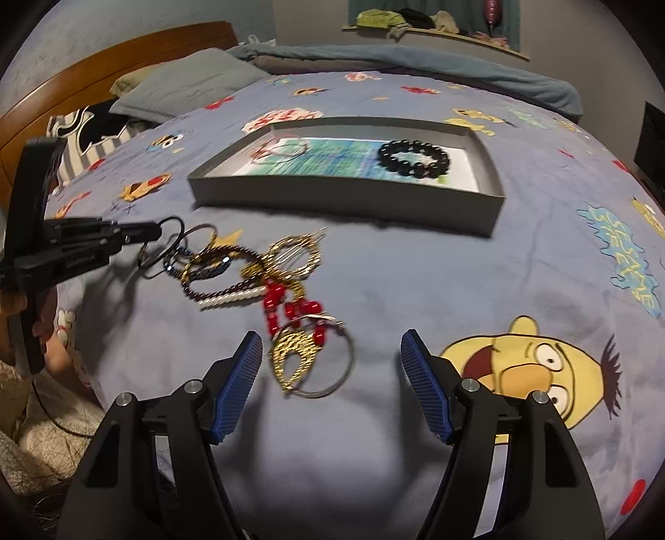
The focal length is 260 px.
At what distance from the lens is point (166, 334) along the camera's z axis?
16.0 cm

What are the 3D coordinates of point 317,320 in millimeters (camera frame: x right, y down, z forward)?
(-7, 28, 146)

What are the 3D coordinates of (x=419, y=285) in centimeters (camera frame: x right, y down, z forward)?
(5.5, 0.8, 14.9)

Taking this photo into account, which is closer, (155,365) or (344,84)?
(155,365)

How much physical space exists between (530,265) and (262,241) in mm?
206

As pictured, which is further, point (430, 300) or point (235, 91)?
point (235, 91)

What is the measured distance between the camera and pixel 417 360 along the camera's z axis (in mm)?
88

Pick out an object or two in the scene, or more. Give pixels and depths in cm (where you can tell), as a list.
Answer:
- wire hoop (328,357)
- headboard (104,79)
- gold leaf charm (295,353): 14.1 cm
- gold hair clip (295,253): 18.2 cm

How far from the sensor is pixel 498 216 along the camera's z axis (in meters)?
0.151

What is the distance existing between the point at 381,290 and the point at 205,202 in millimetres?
204

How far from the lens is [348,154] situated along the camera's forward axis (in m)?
0.288

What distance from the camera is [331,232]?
0.190 m

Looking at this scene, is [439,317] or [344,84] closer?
[439,317]

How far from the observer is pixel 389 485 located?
0.296 ft

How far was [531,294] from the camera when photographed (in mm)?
128

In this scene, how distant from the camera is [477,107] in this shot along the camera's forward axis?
473 millimetres

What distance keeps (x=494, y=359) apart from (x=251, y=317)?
0.497ft

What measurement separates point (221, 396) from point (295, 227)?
0.151 meters
